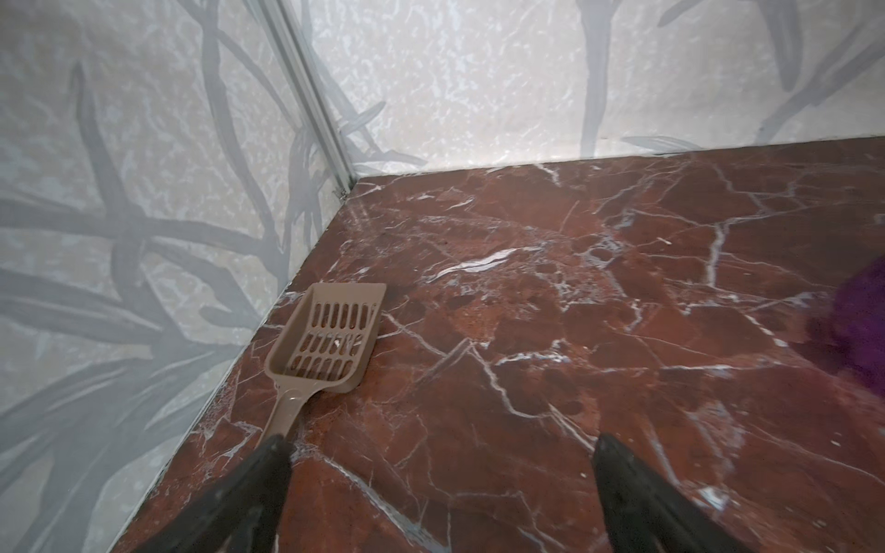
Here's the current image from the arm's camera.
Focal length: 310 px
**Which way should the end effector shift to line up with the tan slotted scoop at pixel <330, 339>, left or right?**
Pretty sure it's left.

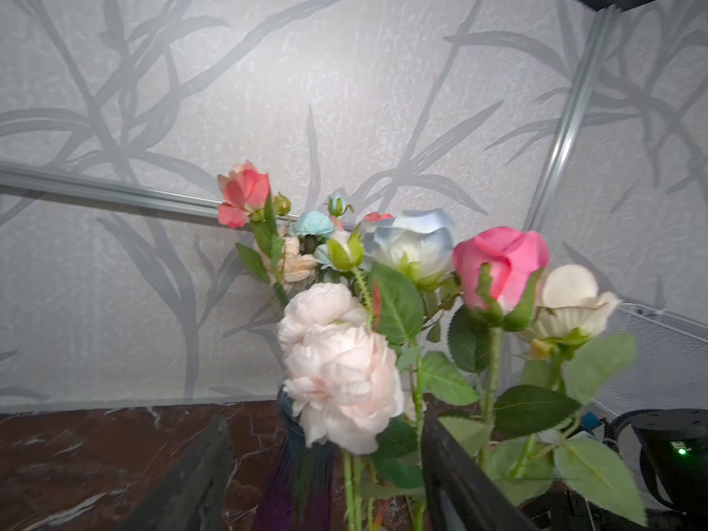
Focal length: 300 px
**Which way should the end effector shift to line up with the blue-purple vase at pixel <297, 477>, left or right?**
Pretty sure it's left.

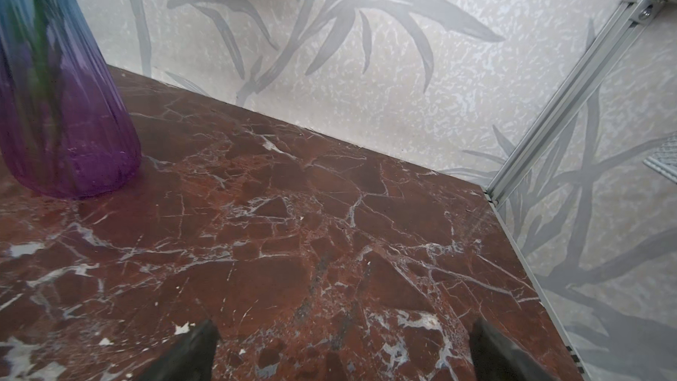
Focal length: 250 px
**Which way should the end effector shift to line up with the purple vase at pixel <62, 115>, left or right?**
Pretty sure it's left.

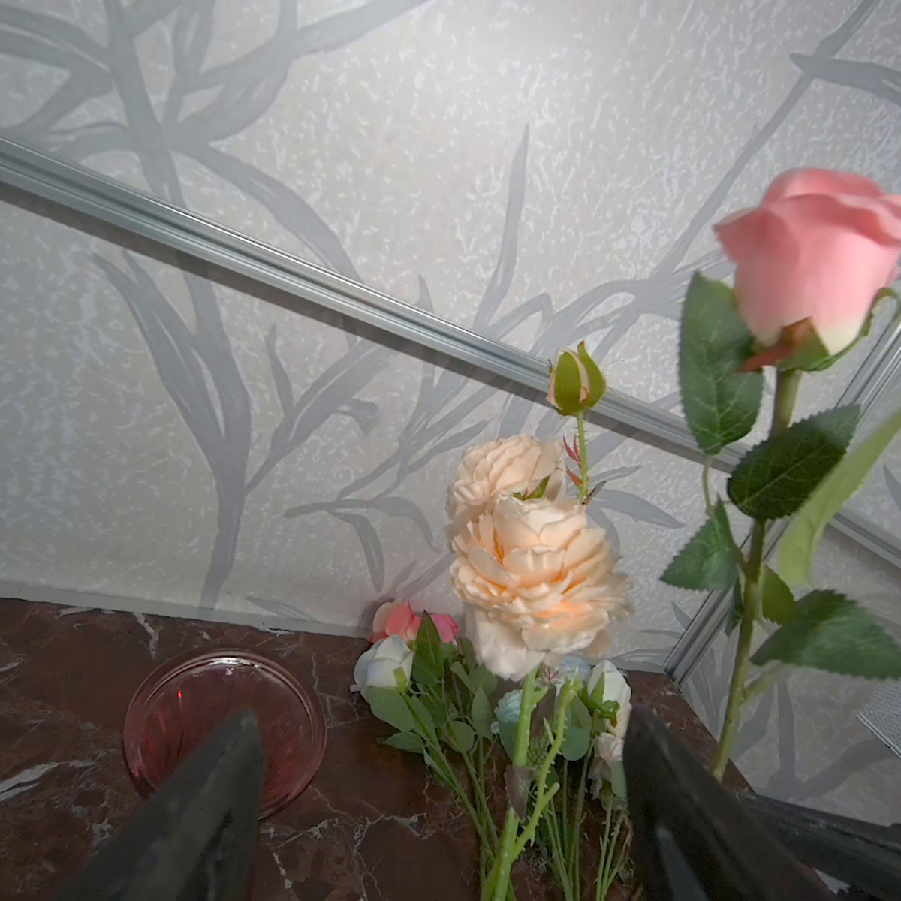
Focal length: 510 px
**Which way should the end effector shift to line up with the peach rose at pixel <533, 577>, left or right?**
Pretty sure it's right.

